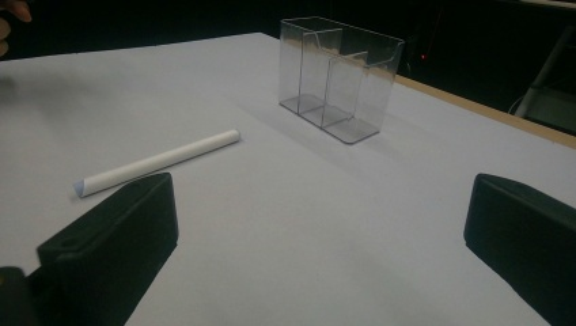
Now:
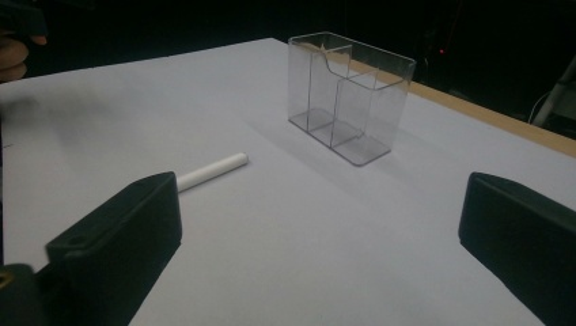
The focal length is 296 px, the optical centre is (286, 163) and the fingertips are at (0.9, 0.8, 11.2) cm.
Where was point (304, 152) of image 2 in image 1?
[295, 133]
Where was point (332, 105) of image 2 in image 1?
[323, 85]
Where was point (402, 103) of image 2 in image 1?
[390, 87]
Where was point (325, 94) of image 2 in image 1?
[316, 73]
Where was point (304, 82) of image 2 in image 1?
[296, 63]
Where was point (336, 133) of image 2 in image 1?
[326, 116]
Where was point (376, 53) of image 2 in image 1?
[366, 35]
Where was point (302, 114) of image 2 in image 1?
[292, 99]
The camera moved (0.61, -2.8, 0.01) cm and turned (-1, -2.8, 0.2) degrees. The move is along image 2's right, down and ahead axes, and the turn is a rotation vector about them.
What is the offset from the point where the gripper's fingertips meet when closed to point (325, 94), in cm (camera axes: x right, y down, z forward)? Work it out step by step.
Same point in image 1: (316, 73)
Lens distortion: small
Without the rotation = (316, 73) rotated by (1, 2.8, -0.2) degrees = (331, 67)
Parallax in y = 67 − 94 = -27 px
Pixels from centre = 67 − 163 = -96 px
Depth = (focal length × move down − pixels from centre × move ahead) / parallax = (296 × (-2.8) − (-96) × 0.01) / (-27) = (-828.8 − (-0.96)) / (-27) = -827.84 / (-27) = 30.7 cm
Right of the camera = (x − centre x) × depth / focal length = (325 − 286) × 30.7 / 296 = 4.0 cm
Down from the camera = (y − centre y) × depth / focal length = (94 − 163) × 30.7 / 296 = -7.2 cm
Offset = (right, down, depth) − fingertips = (4.0, -7.2, 30.7) − (0.9, 0.8, 11.2) = (3.1, -8.0, 19.5) cm
If I closed now, would that point be between the fingertips? no
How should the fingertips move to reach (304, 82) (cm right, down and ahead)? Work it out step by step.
Same point in image 1: (296, 63)
Lens distortion: small
Without the rotation = (296, 63) rotated by (1, 2.8, -0.2) degrees = (310, 57)
Parallax in y = 57 − 82 = -25 px
Pixels from centre = 57 − 163 = -106 px
Depth = (focal length × move down − pixels from centre × move ahead) / parallax = (296 × (-2.8) − (-106) × 0.01) / (-25) = (-828.8 − (-1.06)) / (-25) = -827.74 / (-25) = 33.1 cm
Right of the camera = (x − centre x) × depth / focal length = (304 − 286) × 33.1 / 296 = 2.0 cm
Down from the camera = (y − centre y) × depth / focal length = (82 − 163) × 33.1 / 296 = -9.1 cm
Offset = (right, down, depth) − fingertips = (2.0, -9.1, 33.1) − (0.9, 0.8, 11.2) = (1.1, -9.9, 21.9) cm
If I closed now, would that point be between the fingertips? no
